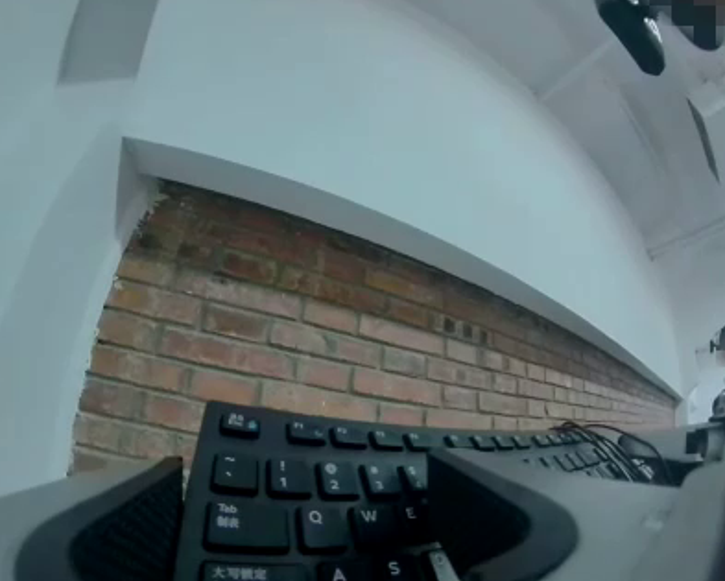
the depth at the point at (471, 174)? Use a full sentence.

The point at (471, 174) has a depth from the camera of 63.7 cm.

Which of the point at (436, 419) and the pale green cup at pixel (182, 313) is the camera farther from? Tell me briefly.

I can't see the pale green cup here.

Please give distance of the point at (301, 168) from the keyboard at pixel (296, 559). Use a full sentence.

The real-world distance between the point at (301, 168) and the keyboard at pixel (296, 559) is approximately 48.3 cm.

